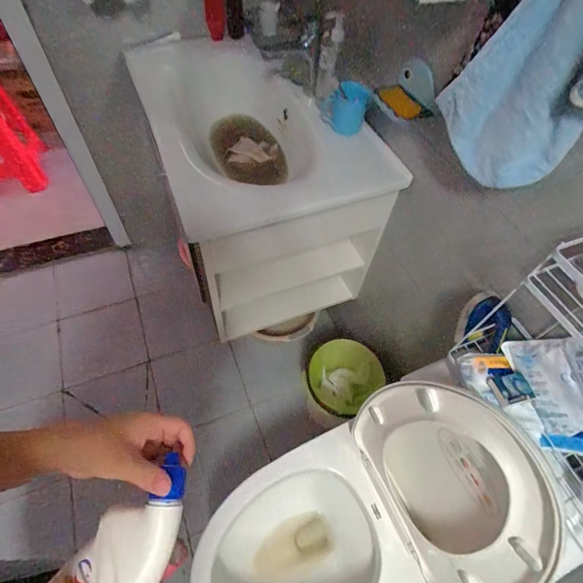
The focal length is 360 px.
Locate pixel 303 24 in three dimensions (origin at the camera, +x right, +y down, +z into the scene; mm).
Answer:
(32, -722, 976)

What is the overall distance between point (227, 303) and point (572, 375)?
75.7cm

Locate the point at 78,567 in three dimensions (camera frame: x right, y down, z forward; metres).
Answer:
(-0.187, 0.242, 0.317)

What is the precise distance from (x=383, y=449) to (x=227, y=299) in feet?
1.740

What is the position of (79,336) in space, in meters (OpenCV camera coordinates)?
(-0.914, 0.194, 1.559)

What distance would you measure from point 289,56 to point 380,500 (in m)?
1.229

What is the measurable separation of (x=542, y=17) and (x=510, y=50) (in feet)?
0.147

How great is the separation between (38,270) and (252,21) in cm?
133.7

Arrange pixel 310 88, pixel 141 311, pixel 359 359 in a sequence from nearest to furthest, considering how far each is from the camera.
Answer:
pixel 310 88, pixel 359 359, pixel 141 311

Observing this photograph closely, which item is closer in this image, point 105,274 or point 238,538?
point 238,538

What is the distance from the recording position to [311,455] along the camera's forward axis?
0.864 meters

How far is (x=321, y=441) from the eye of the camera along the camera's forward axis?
2.891 feet

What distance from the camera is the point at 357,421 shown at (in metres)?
0.815

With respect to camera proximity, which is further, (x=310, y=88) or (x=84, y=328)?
(x=84, y=328)

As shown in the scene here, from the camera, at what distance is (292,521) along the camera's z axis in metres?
0.947

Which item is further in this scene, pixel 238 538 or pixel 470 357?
pixel 238 538

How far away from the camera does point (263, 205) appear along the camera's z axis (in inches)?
28.68

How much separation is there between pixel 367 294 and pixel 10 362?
5.012 ft

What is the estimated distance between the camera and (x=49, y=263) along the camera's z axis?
1.585m

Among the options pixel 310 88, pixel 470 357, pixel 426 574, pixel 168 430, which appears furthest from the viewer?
pixel 310 88

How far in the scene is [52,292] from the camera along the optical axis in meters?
1.546

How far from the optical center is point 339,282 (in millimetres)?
1131

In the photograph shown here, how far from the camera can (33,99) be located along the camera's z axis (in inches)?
54.19
